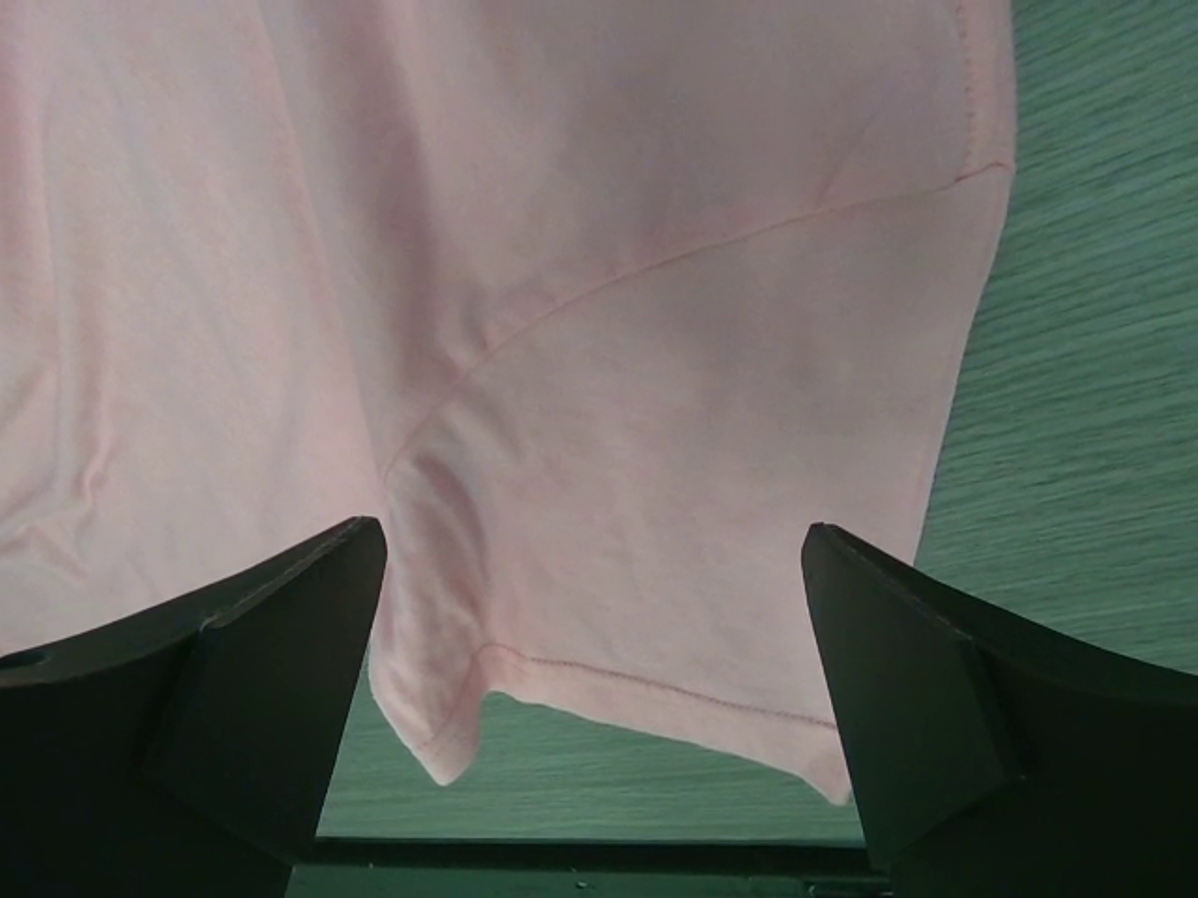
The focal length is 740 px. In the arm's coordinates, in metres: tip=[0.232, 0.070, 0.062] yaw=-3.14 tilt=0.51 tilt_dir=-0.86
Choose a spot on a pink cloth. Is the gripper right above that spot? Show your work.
Pink cloth: pixel (592, 294)
Where the gripper would land: (658, 429)
Offset right in the picture ≈ -0.018 m
Offset up in the picture ≈ 0.034 m
Picture right, in the arm's axes = (cos(yaw), sin(yaw)) = (cos(-3.14), sin(-3.14)) = (-1.000, -0.002)
Picture up, in the arm's axes = (-sin(yaw), cos(yaw)) = (0.002, -1.000)
Move = offset right * picture right + offset up * picture up = -0.018 * (-1.000, -0.002) + 0.034 * (0.002, -1.000) = (0.018, -0.034) m
Target = tip + move = (0.232, 0.070) + (0.018, -0.034) = (0.250, 0.036) m
Length of the move = sqrt(0.018^2 + (-0.034)^2) = 0.038 m
Lined up (within 0.02 m)? 0.038 >= 0.02, so no
